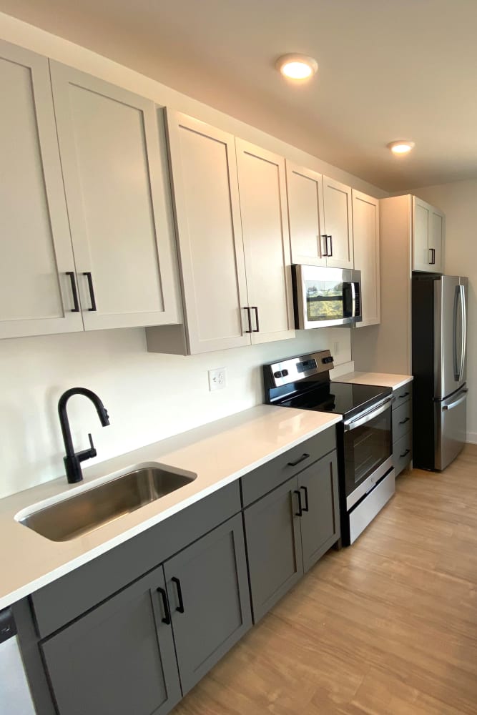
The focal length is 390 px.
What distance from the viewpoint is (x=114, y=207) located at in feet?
4.74

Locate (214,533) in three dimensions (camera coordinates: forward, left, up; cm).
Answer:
(150, 9, -68)

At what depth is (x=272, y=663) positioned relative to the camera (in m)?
1.67

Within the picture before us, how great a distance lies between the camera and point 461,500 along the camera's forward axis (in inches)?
113

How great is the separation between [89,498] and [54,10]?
178cm

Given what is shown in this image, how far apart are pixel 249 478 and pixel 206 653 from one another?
0.67 metres

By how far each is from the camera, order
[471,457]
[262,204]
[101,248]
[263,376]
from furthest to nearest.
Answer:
1. [471,457]
2. [263,376]
3. [262,204]
4. [101,248]

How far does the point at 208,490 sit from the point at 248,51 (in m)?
1.75

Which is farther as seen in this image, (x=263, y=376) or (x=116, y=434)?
(x=263, y=376)

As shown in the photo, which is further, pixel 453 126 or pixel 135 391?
pixel 453 126

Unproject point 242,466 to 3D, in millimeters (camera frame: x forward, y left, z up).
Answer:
(1589, -15, -446)

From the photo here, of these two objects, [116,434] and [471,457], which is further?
[471,457]

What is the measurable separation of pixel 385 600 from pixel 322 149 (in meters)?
2.82

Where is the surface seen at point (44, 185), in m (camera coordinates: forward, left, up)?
(1.25, 0.62, 0.55)

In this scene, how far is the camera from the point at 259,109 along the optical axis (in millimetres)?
2107

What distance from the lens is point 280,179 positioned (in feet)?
7.20

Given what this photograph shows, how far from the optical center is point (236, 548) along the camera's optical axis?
161 cm

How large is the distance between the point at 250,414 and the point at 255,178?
4.36ft

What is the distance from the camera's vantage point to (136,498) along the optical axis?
5.55 feet

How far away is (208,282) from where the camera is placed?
5.97ft

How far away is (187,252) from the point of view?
5.62 ft

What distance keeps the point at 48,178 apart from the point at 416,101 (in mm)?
1947

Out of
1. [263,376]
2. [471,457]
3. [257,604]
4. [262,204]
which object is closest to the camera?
[257,604]
